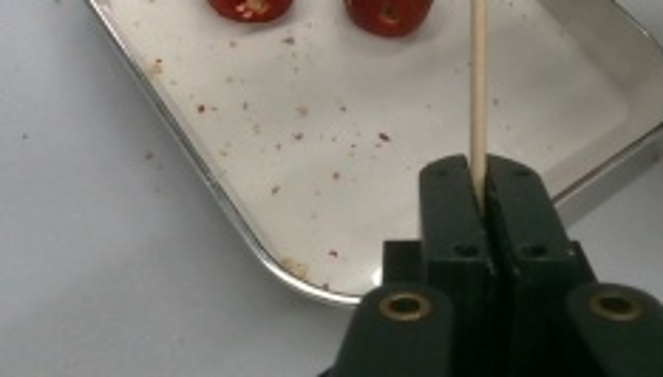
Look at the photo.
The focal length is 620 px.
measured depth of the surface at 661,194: 18.3 centimetres
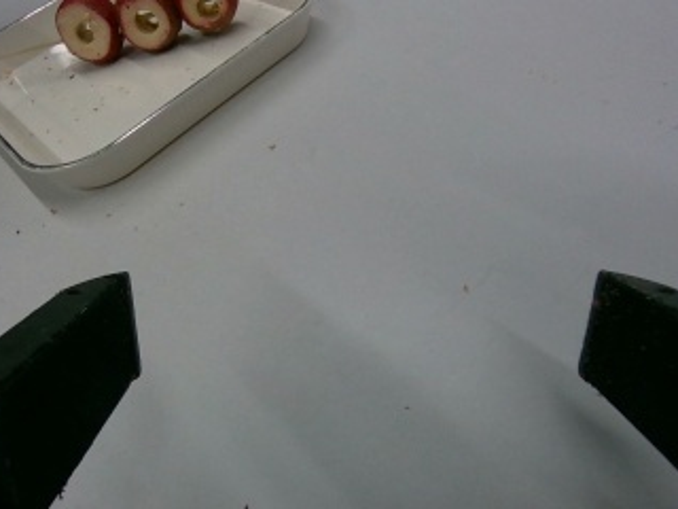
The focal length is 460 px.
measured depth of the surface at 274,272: 14.1 centimetres
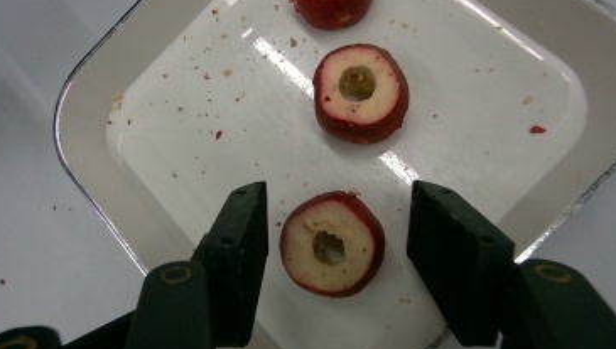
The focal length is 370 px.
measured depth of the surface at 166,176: 13.8 centimetres
